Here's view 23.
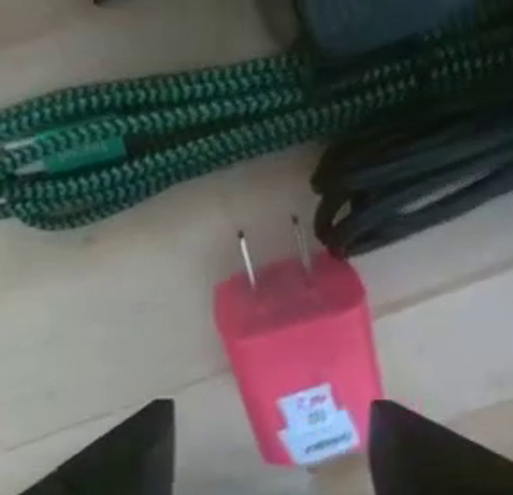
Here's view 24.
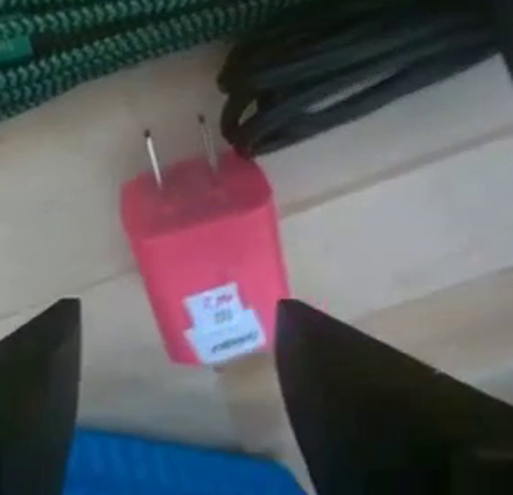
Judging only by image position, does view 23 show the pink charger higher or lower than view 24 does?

Lower.

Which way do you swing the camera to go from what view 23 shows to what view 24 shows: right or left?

Right.

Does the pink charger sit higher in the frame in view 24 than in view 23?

Yes.

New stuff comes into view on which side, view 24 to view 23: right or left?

Left.

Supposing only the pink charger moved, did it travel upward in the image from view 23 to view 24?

Yes.

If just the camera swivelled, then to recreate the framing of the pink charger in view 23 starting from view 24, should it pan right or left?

Left.

